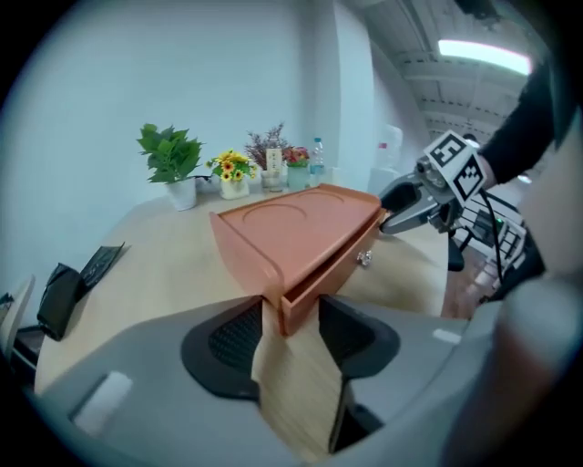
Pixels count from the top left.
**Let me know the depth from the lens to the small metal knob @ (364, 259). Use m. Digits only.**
0.191

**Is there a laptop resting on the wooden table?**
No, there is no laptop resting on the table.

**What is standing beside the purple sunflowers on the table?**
The sunflowers are yellow rather than purple, and a leafy green plant in a white pot stands to their left.

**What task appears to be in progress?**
Handling a drawer unit with two grippers.

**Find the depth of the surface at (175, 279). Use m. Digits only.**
0.161

